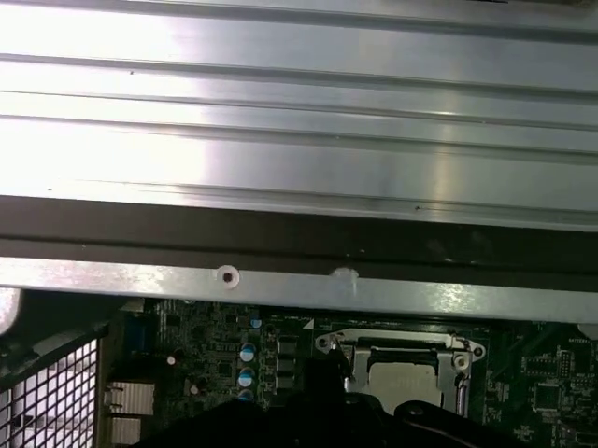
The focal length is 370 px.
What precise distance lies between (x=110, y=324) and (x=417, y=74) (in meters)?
0.236

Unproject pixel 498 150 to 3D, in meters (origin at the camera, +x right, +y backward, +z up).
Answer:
(0.134, -0.245, 0.052)

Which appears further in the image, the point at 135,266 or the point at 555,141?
the point at 555,141

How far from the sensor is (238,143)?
244 millimetres

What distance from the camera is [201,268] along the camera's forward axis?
0.241 feet

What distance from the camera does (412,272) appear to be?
7.3 centimetres

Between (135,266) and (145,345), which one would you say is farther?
(145,345)

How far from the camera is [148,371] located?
208 mm

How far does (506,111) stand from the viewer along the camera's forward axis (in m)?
0.239

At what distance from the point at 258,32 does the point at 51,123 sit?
146mm

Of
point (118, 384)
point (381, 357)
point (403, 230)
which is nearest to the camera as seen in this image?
point (403, 230)

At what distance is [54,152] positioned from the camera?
0.237 m

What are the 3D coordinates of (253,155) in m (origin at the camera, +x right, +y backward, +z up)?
(-0.029, -0.245, 0.049)

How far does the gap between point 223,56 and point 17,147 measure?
14.6 cm

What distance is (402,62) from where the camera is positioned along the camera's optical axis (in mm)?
236

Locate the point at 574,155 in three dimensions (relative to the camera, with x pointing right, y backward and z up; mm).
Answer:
(185, -244, 49)

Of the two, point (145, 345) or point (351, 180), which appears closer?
point (145, 345)

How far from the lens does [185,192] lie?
0.246 metres

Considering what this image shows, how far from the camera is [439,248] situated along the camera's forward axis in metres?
0.072

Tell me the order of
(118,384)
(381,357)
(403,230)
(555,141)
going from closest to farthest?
1. (403,230)
2. (118,384)
3. (381,357)
4. (555,141)

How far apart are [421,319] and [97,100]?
0.247m

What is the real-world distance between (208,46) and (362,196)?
13.9cm

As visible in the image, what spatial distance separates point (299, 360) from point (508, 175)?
0.600 feet
